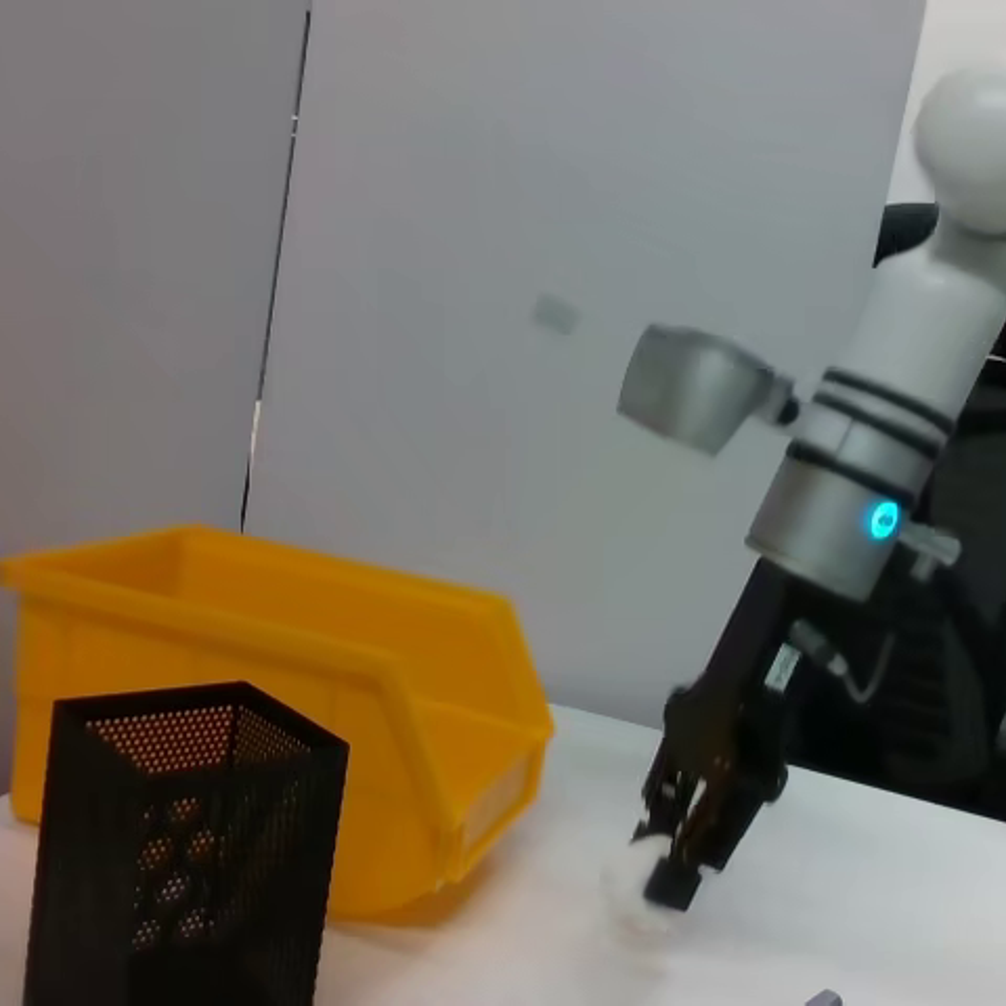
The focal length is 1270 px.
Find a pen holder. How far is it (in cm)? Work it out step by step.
Pixel: (191, 797)
Endpoints: (40, 835), (329, 864)
Size in pixels = √((329 - 40)² + (864 - 835)²) = 290 px
Real size ≈ 9.4 cm
Depth = focal length × real size / size in pixels = 1270 × 9.4 / 290 = 41.2 cm
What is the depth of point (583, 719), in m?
0.838
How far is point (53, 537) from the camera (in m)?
0.682
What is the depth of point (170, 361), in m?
0.762
